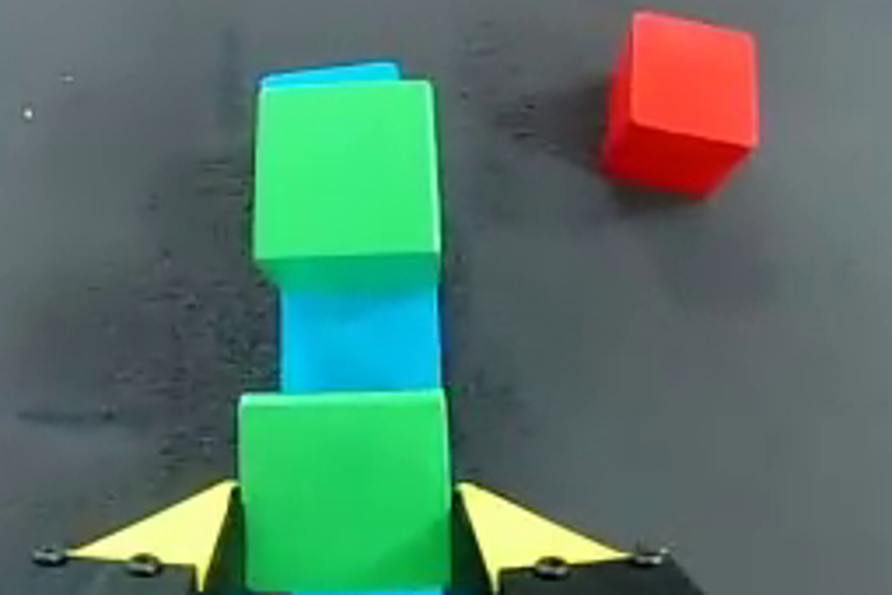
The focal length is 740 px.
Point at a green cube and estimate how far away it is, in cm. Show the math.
Pixel: (344, 491)
Edge pixels: (239, 491), (449, 491)
Span in the image = 449 - 239 = 210 px
Real span: about 3.0 cm
Depth = focal length * real span / span in the image = 740 * 3.0 / 210 = 10.6 cm
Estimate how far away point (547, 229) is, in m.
0.172
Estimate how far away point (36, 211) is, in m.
0.187
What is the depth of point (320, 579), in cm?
9.5
